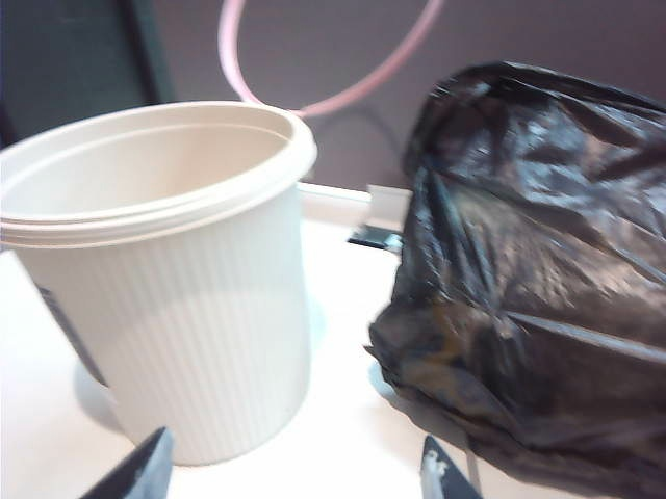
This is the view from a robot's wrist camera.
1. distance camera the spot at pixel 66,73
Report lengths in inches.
Depth: 113.1 in.
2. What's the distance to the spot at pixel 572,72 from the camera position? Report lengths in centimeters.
The depth is 57.2 cm.
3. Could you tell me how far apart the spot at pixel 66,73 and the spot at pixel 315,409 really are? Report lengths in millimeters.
approx 3154 mm
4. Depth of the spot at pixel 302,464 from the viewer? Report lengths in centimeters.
It's about 41.0 cm away.
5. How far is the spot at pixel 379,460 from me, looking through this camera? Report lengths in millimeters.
Looks like 408 mm.
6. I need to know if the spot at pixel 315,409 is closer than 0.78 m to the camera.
yes
